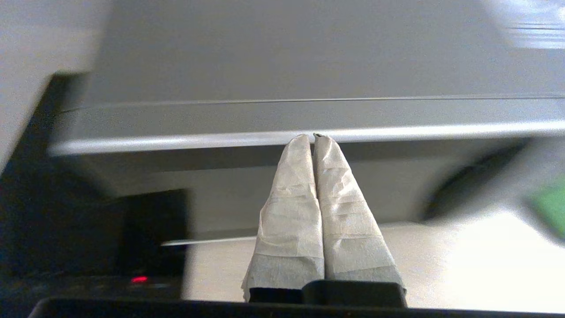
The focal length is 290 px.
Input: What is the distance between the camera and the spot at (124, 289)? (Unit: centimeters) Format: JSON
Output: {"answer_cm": 35.2}
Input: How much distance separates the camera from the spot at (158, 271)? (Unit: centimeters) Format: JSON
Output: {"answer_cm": 36.6}
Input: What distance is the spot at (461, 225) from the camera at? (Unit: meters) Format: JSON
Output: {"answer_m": 0.450}
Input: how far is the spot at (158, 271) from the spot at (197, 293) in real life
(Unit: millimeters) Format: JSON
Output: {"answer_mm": 59}
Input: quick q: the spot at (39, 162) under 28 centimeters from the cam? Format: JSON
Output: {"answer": false}
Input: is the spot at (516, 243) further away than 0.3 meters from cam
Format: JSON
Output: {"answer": true}
